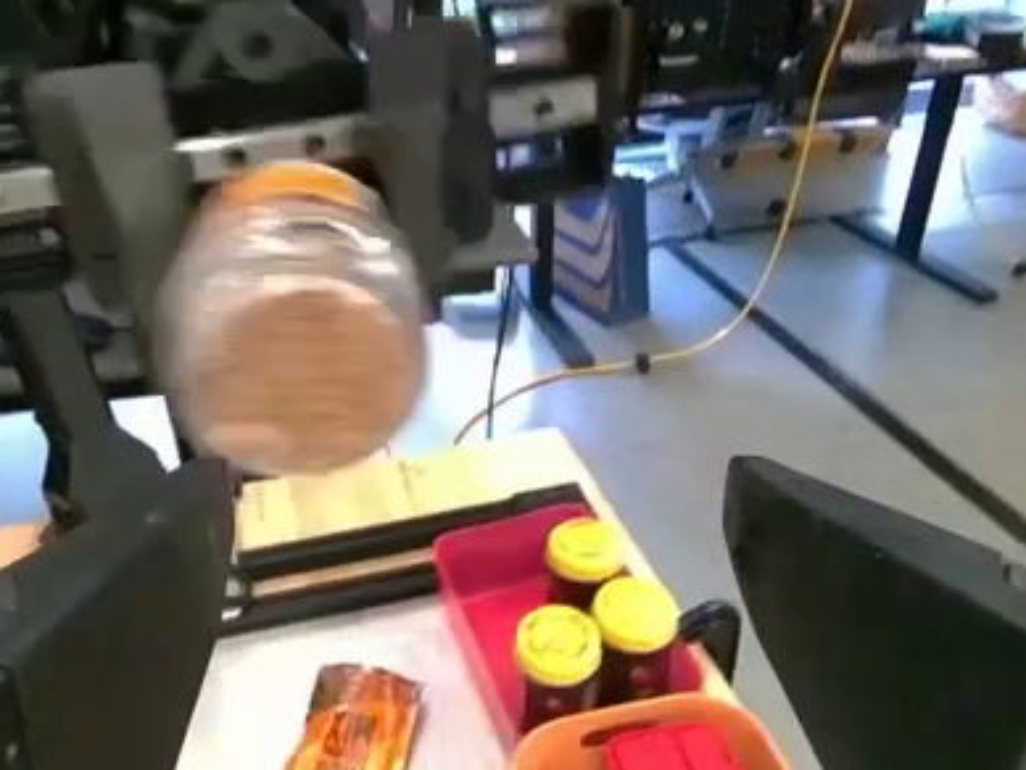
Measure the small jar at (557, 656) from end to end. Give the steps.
True span ≈ 6.2 cm
Opposite edges: (554, 604), (562, 715)
Span in pixels = √((562 - 554)² + (715 - 604)²) = 111 px
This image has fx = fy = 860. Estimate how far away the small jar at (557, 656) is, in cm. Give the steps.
Depth = focal length × true span / span in pixels = 860 × 6.2 / 111 = 48.0 cm
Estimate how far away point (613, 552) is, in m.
0.559
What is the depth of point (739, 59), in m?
2.212
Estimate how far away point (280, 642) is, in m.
0.653
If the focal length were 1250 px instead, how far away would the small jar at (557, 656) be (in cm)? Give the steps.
Depth = focal length × true span / span in pixels = 1250 × 6.2 / 111 = 69.8 cm
